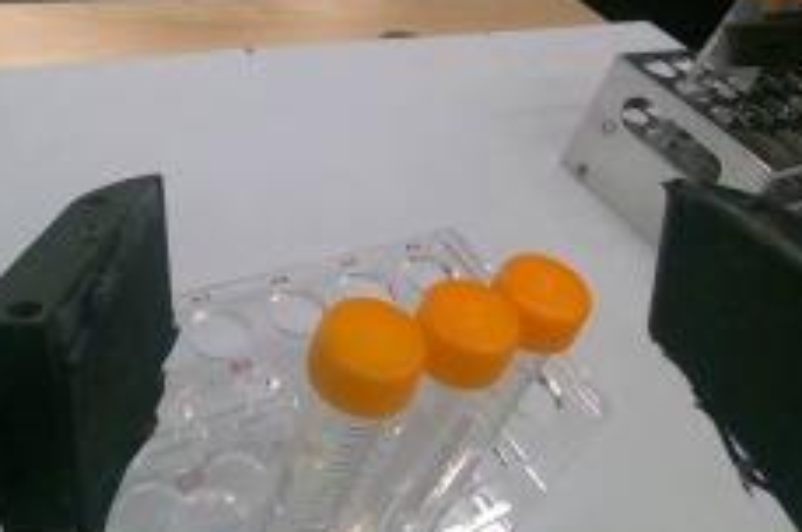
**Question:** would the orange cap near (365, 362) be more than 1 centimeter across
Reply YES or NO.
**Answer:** YES

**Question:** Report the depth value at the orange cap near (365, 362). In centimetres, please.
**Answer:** About 13 centimeters from the camera.

